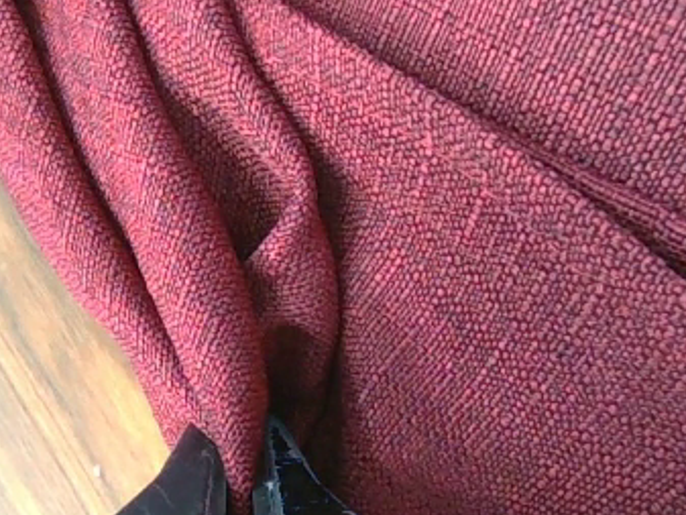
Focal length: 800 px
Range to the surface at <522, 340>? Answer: 104 mm
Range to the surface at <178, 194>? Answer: 117 mm
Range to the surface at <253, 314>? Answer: 117 mm
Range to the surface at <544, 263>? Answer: 98 mm
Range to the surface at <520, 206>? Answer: 97 mm
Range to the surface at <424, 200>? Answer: 107 mm
